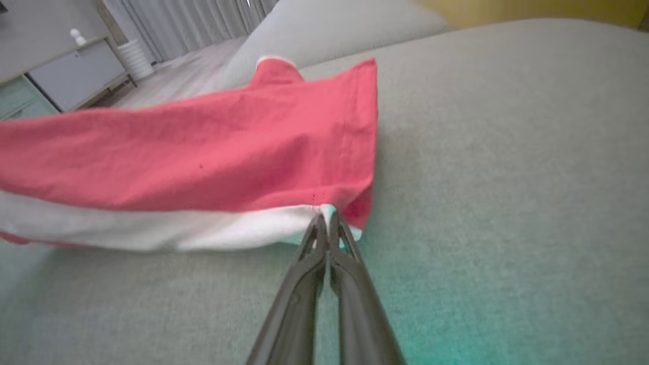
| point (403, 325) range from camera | 4.1 in. |
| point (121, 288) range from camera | 5.8 in. |
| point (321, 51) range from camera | 20.4 in. |
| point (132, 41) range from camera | 100.6 in. |
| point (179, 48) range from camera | 127.1 in. |
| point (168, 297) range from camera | 5.4 in. |
